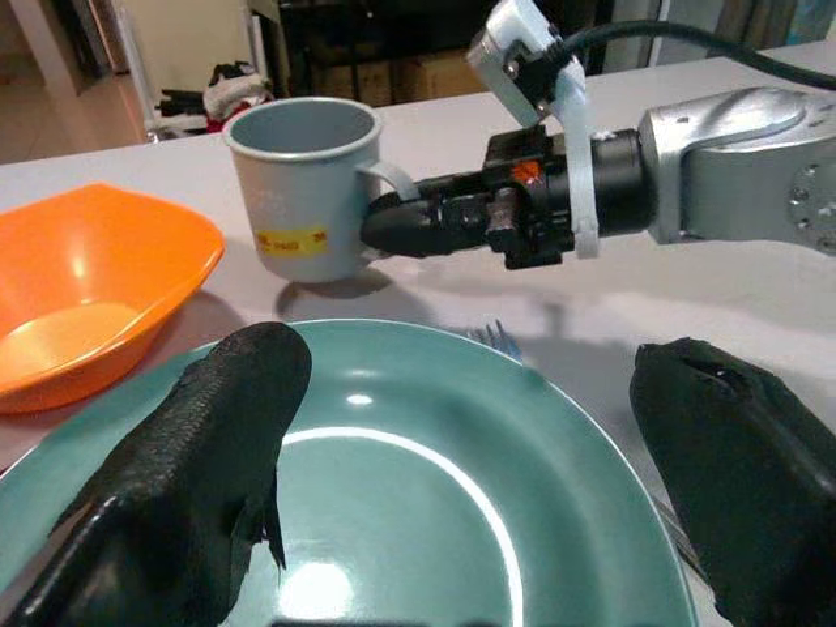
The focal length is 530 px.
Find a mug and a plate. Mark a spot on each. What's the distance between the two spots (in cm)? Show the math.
Mug: pixel (301, 182), depth: about 25.9 cm
Plate: pixel (431, 497), depth: about 20.0 cm
Offset in the image plane: about 14.8 cm
Depth offset = 25.9 - 20.0 = 5.9 cm
Distance = sqrt(offset in the image plane^2 + depth offset^2) = sqrt(14.8^2 + 5.9^2) = 15.9 cm
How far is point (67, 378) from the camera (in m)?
0.233
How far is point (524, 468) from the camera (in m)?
0.197
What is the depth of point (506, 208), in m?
0.224
